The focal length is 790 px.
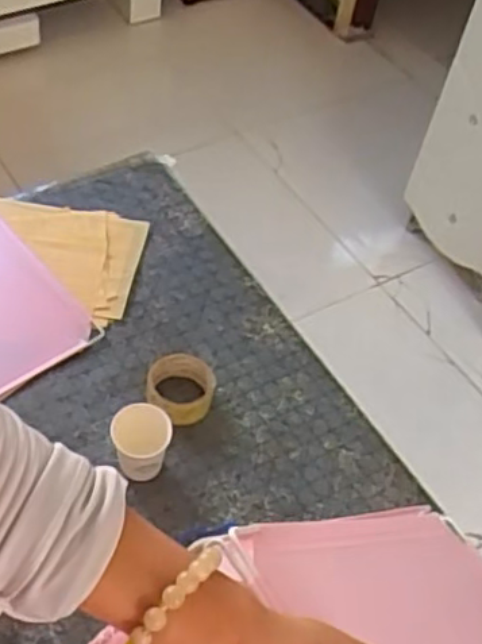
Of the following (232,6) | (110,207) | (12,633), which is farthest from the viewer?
(232,6)

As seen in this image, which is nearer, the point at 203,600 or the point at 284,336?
the point at 203,600

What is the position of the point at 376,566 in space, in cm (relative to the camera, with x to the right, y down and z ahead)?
(9.2, 16.8, 53.8)

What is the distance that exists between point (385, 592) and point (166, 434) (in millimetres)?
461

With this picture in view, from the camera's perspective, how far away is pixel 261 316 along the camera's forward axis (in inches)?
47.04

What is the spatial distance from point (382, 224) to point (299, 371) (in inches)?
40.48

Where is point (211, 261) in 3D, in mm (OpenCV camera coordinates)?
(-49, -93, 1257)

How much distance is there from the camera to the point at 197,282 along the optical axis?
122.2 cm

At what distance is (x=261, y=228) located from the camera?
2.043 m

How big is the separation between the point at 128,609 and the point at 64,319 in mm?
820

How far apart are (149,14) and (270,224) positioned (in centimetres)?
107.1

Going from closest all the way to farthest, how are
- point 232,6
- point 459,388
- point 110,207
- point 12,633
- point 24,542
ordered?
point 24,542 < point 12,633 < point 110,207 < point 459,388 < point 232,6

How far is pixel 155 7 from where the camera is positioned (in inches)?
105.89

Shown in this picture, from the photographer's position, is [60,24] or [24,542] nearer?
[24,542]

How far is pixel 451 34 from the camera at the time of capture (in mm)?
2597

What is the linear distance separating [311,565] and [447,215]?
5.033 ft

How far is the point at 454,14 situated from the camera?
259.6cm

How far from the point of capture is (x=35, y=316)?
3.708ft

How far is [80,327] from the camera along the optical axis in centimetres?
111.7

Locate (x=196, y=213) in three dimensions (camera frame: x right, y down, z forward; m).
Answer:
(-0.075, -0.175, 1.318)

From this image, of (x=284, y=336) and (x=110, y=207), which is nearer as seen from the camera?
(x=284, y=336)

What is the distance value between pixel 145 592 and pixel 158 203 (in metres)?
1.036

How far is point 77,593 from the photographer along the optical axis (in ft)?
1.098
